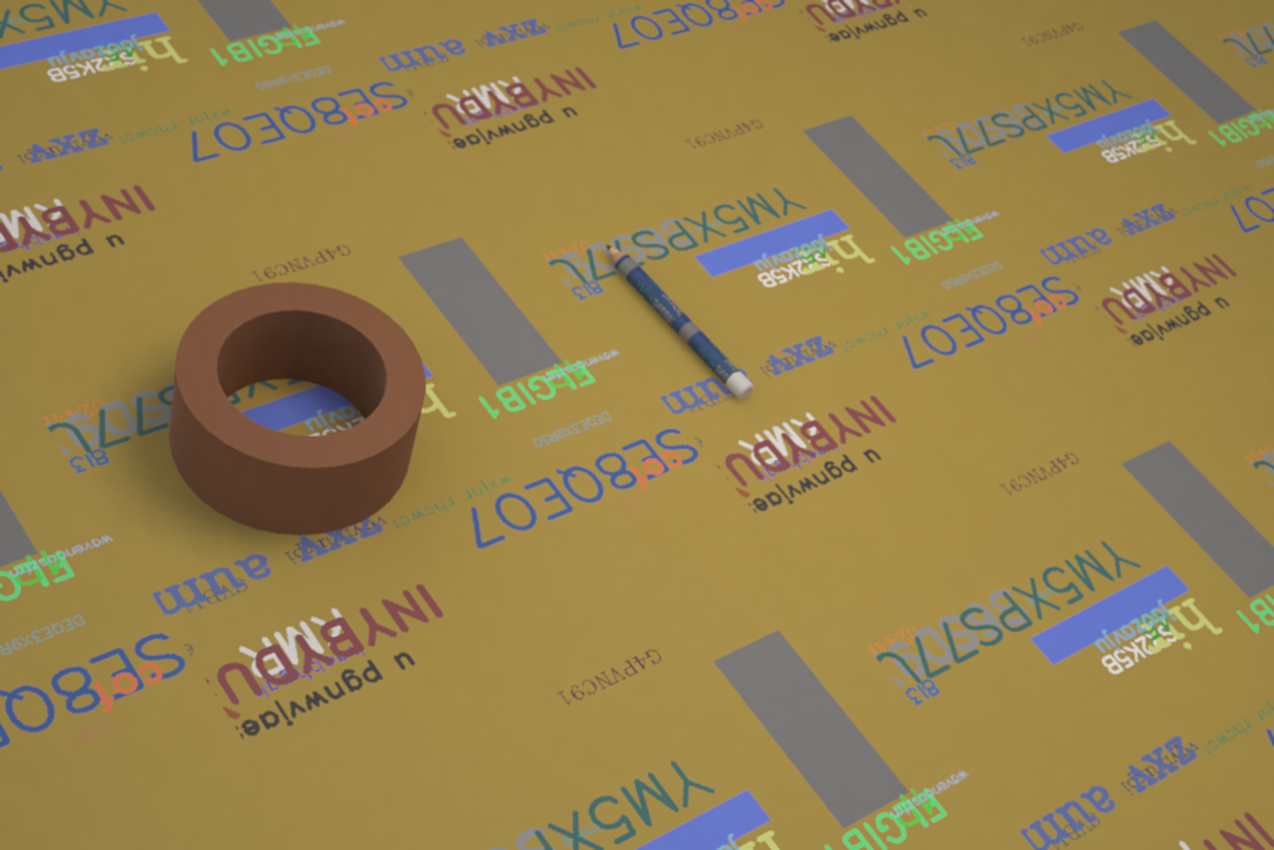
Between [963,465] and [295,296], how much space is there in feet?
1.15

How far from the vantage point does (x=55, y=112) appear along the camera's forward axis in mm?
1039

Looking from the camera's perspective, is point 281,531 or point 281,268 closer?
point 281,531

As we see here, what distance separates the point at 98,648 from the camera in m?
0.83

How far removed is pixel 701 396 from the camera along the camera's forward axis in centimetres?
101.2

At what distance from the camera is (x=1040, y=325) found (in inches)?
43.64

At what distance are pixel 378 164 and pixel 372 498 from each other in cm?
24.1

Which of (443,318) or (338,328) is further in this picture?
(443,318)

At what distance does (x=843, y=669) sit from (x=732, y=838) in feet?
0.36

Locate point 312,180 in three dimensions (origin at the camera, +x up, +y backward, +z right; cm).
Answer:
(12.9, -105.0, -17.1)

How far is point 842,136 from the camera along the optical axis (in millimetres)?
1179

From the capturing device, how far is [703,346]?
1023 millimetres

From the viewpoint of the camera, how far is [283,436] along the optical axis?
870 millimetres

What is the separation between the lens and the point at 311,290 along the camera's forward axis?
36.67 inches

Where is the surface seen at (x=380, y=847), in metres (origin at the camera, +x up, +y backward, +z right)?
(-0.171, -0.805, -0.103)

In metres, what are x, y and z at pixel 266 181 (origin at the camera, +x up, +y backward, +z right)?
(0.127, -1.041, -0.194)

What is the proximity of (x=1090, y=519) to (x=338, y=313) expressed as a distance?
395 mm

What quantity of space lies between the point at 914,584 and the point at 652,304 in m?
0.20

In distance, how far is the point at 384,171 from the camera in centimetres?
106.7

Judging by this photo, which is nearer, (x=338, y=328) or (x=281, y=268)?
(x=338, y=328)
